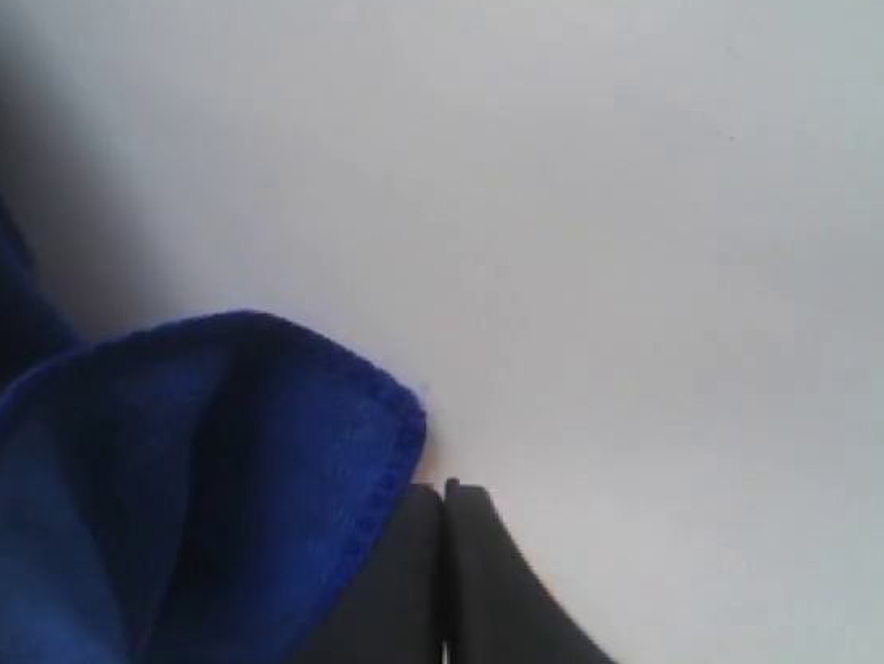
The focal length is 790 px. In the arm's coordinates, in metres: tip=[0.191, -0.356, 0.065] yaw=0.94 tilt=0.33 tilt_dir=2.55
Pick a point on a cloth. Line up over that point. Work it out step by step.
Cloth: pixel (153, 505)
Spot straight below the gripper: (441, 488)
Error right in the image ≈ -0.057 m
Error up in the image ≈ -0.003 m
Image right, in the arm's axes = (cos(yaw), sin(yaw)) = (cos(0.94), sin(0.94)) = (0.590, 0.808)
Image up, in the arm's axes = (-sin(yaw), cos(yaw)) = (-0.808, 0.590)
Move = error right · image right + error up · image up = -0.057 · (0.590, 0.808) + (-0.003) · (-0.808, 0.590) = (-0.031, -0.048) m
New position = tip + move = (0.191, -0.356) + (-0.031, -0.048) = (0.160, -0.404) m
Length of the move = √((-0.031)² + (-0.048)²) = 0.057 m
Lined up already (within 0.02 m)? 0.057 ≥ 0.02, so no
